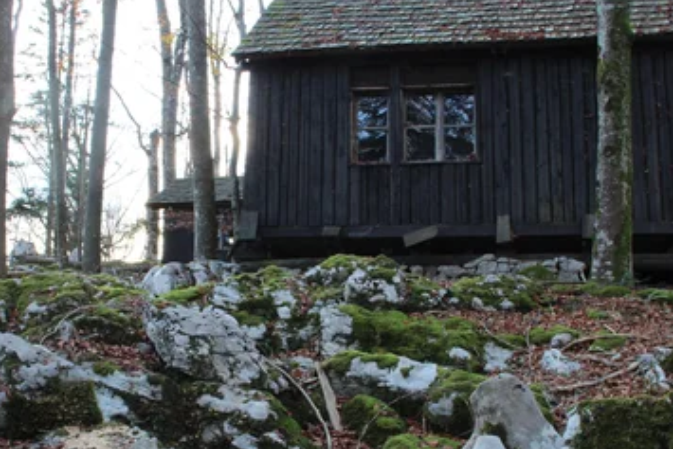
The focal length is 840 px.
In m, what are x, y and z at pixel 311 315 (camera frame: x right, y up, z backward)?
(-0.26, -0.95, -8.67)

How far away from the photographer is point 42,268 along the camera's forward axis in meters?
16.0

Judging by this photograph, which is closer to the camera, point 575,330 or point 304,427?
point 304,427

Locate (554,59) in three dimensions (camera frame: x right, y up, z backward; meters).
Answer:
(3.60, 2.71, -14.51)

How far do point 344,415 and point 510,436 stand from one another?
1775 millimetres

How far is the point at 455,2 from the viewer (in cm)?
1579

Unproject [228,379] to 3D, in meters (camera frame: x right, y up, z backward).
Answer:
(-0.83, -1.20, -6.32)

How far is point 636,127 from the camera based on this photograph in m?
14.2

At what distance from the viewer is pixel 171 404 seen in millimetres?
5579

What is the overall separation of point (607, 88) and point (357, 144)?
449 cm

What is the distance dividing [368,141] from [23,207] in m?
15.1

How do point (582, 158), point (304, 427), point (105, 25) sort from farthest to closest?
point (105, 25) → point (582, 158) → point (304, 427)

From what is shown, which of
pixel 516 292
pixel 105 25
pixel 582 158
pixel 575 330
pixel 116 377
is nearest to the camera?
pixel 116 377

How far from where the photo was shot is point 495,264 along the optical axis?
44.1 feet

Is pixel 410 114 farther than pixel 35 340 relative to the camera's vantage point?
Yes

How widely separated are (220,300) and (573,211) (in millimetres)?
7205

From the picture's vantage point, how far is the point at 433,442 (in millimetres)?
5970

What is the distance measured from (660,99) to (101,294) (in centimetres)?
1005

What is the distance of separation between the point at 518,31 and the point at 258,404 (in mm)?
10317

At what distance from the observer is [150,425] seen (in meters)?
5.41

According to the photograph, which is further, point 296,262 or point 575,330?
point 296,262

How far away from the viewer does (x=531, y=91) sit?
14.4m

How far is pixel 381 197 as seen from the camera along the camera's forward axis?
14306 millimetres
